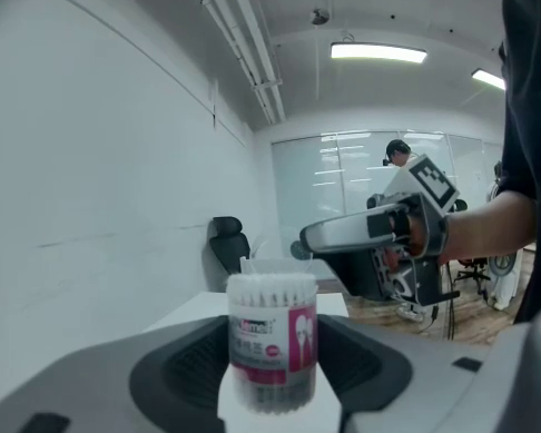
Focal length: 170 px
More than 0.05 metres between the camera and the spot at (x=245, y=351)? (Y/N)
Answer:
Y
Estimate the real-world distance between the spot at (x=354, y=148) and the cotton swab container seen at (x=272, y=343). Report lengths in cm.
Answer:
about 295 centimetres
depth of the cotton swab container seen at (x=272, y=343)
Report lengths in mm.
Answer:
about 63 millimetres
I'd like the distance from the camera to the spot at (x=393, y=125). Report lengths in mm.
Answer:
about 2278 millimetres
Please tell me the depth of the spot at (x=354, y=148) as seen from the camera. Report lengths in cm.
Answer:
about 243 centimetres
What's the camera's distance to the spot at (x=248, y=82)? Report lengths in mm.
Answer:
about 2773 millimetres
